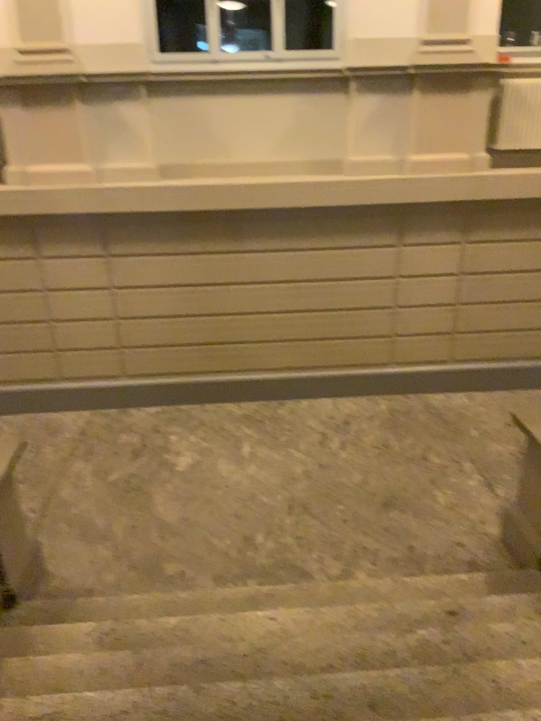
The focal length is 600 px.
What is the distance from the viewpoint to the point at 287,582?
3707 millimetres

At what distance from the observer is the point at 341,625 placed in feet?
10.1

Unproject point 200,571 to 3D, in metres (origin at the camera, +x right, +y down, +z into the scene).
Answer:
(-0.45, 1.43, 3.89)

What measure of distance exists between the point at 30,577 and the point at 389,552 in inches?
90.8

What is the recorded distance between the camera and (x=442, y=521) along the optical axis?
172 inches

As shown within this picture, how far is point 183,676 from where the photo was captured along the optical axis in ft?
8.85

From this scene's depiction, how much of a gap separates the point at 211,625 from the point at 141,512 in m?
1.52

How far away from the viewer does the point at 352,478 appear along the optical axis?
4.92 meters

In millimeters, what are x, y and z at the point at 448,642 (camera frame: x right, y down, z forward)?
(855, 1386, 2855)

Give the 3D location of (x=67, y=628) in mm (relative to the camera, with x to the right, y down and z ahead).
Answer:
(-1077, 1472, 3189)

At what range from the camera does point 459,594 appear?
3.48 m

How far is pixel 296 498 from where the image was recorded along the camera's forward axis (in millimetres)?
4695

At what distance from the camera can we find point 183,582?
12.3 ft

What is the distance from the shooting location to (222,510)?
4574mm
